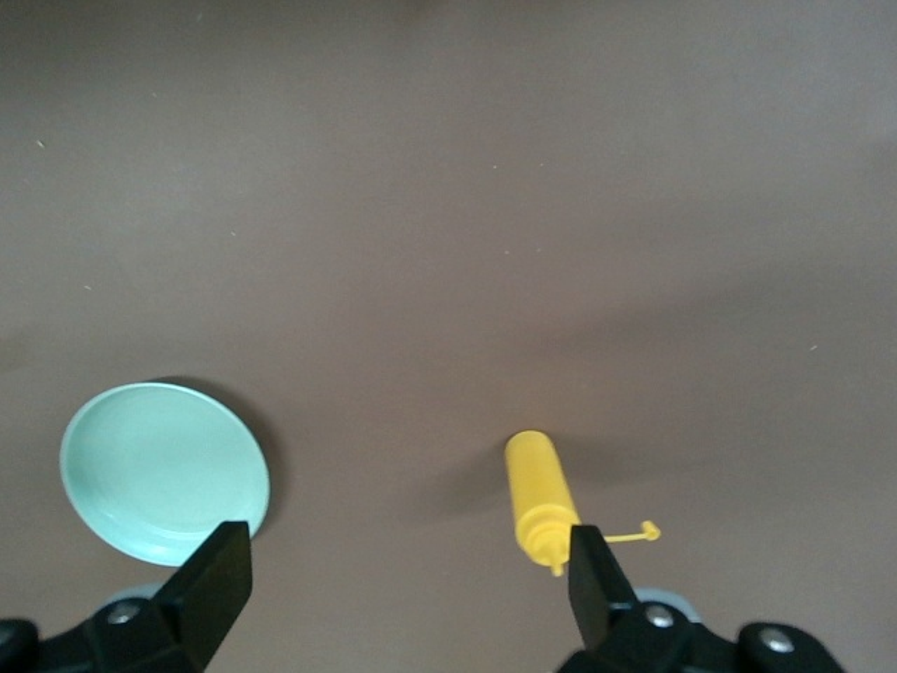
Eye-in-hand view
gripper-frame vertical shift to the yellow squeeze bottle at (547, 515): Down: 9.8cm.
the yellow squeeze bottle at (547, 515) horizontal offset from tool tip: Right: 8.3cm.
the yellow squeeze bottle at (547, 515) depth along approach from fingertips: 22.7cm.
